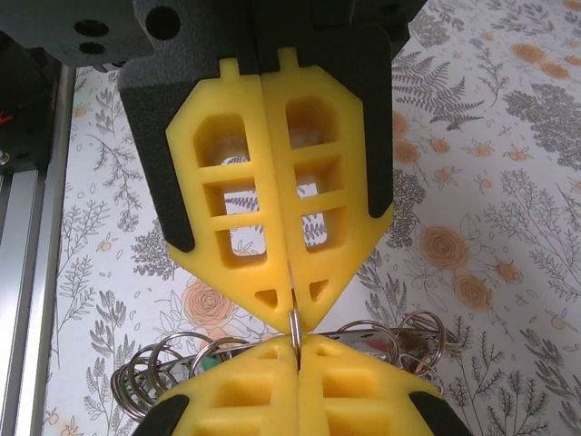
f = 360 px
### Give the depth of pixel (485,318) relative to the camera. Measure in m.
0.267

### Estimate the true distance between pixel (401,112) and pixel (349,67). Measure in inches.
13.4

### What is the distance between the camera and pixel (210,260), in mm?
81

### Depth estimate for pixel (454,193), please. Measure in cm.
32.7

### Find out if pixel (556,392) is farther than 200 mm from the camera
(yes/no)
Yes.

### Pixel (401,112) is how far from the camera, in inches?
15.1

